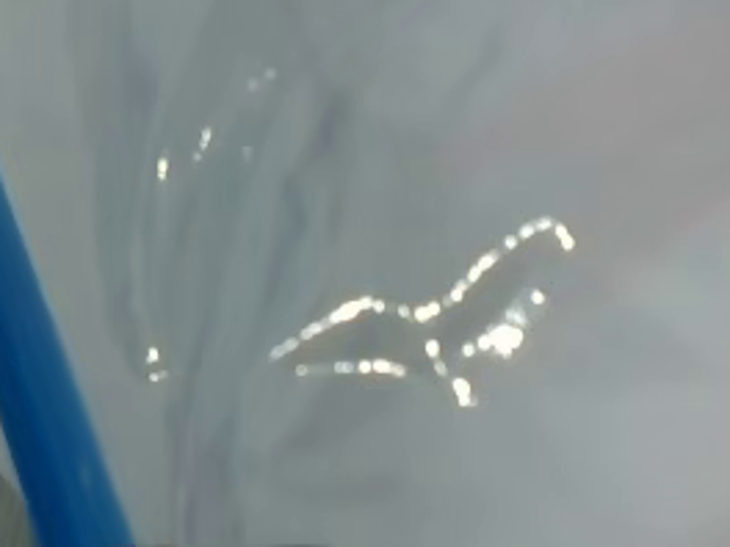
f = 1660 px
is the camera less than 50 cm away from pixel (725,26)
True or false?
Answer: True.
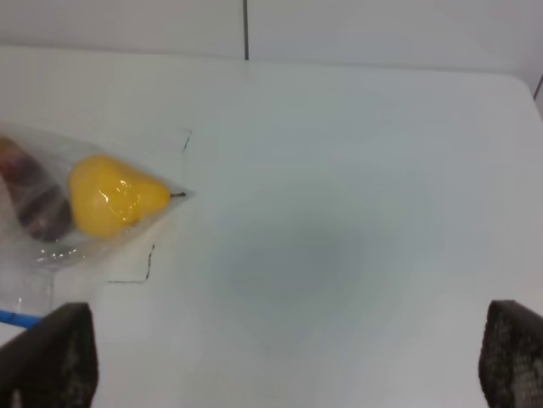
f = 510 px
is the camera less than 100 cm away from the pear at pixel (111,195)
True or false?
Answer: True.
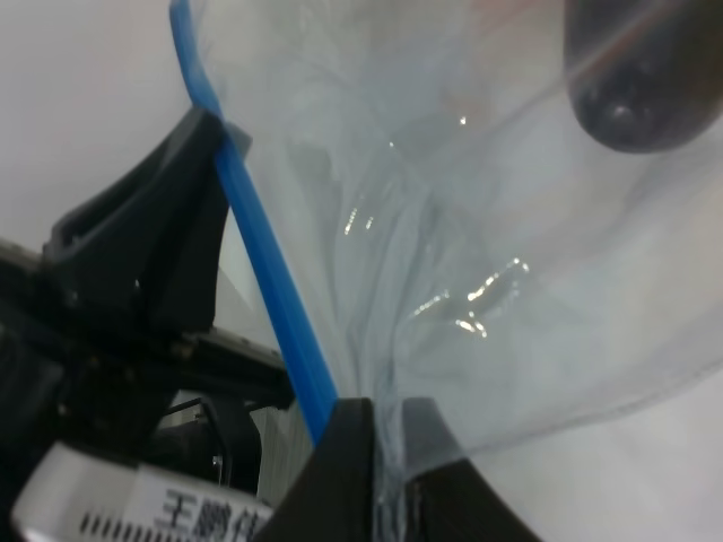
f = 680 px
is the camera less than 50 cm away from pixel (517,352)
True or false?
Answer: True.
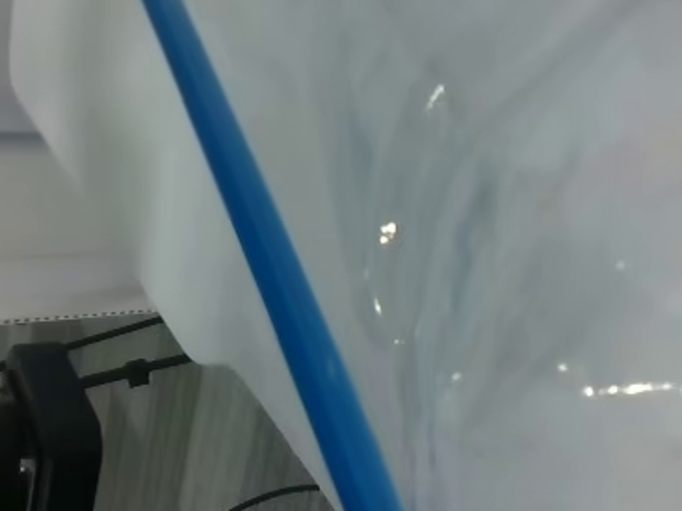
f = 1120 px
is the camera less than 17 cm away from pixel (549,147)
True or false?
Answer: False.
